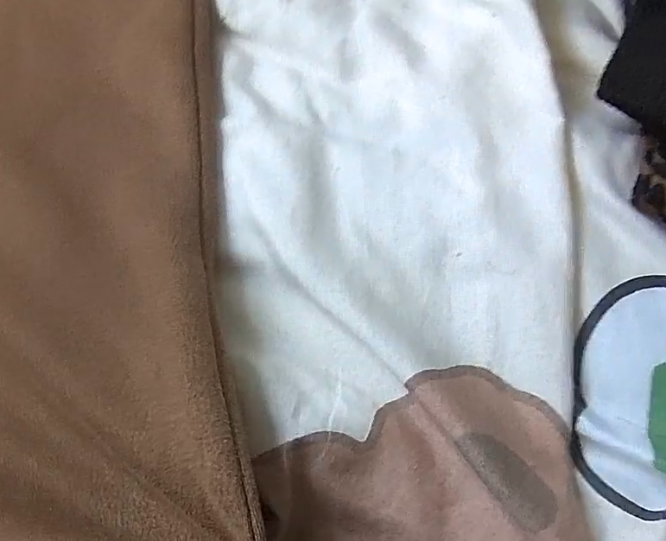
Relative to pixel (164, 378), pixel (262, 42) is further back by 0.057 m.
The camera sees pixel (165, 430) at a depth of 0.169 m.
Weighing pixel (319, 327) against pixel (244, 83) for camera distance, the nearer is pixel (319, 327).
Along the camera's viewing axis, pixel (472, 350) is 0.185 m out.
